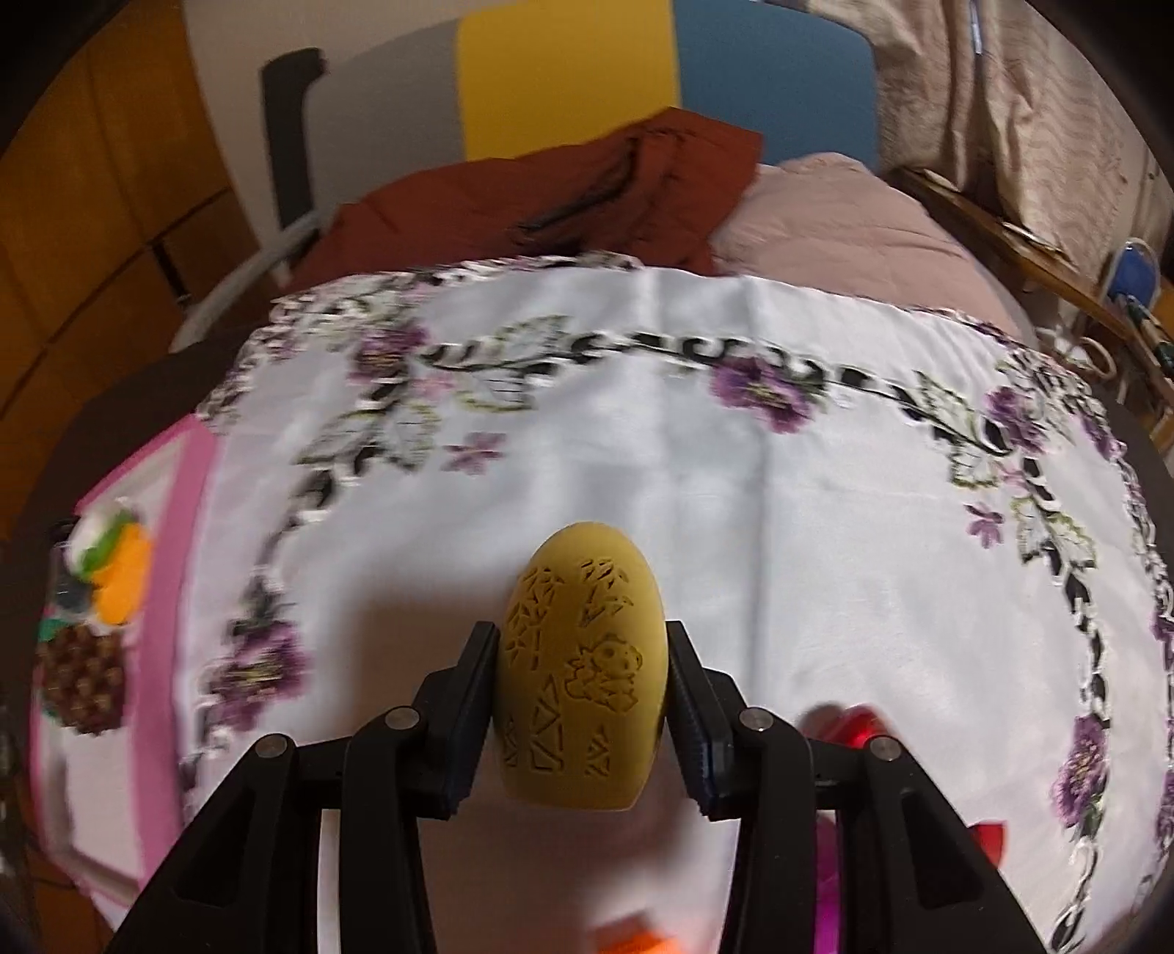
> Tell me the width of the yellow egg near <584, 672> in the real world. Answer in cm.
My estimate is 3.9 cm.
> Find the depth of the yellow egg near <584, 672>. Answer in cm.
Depth: 9.0 cm.
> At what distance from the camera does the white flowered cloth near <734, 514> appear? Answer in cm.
I'd say 17.5 cm.
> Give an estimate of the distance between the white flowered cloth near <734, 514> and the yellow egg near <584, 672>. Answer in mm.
About 111 mm.
